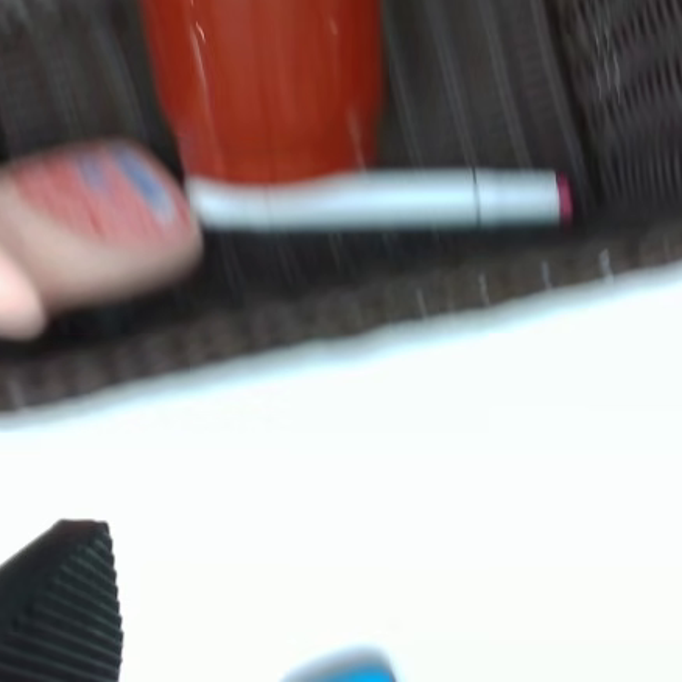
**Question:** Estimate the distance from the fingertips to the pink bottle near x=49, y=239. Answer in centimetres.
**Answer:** 21

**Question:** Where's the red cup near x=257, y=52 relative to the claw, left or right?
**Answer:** left

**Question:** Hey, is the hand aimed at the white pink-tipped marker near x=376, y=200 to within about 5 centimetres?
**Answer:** yep

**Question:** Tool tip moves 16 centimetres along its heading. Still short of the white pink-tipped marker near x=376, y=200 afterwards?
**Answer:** yep

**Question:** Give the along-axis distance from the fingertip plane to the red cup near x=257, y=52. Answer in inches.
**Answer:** 8

